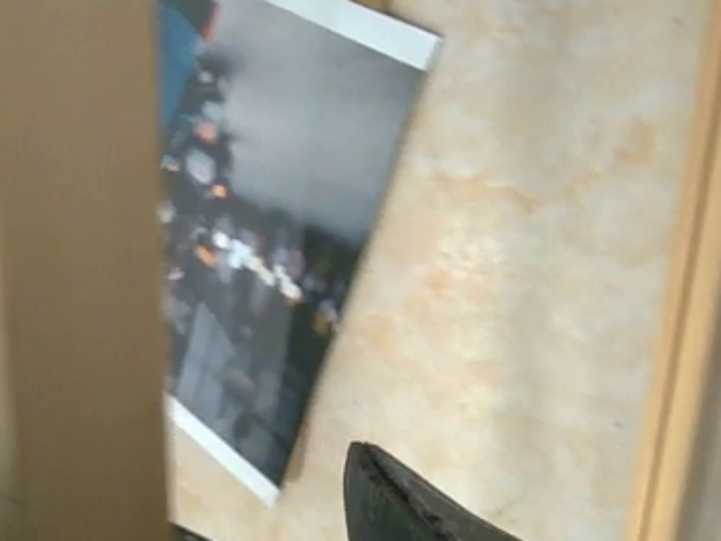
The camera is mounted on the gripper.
Estimate the camera's range to the point at 121,113. Use a full sentence. The distance from the camera to the point at 121,113 is 7.2 cm.
What distance is there between the point at 495,11 and the point at 23,25? Use a full sentence. Taking depth into account, the point at 495,11 and the point at 23,25 are 35.8 cm apart.
Need depth of the point at 495,11 from the camera. Use a full sentence. The distance from the camera to the point at 495,11 is 40.3 cm.
Is the point at 193,260 further back in the scene than the point at 3,85? Write 1 for yes and 0 for no. 1
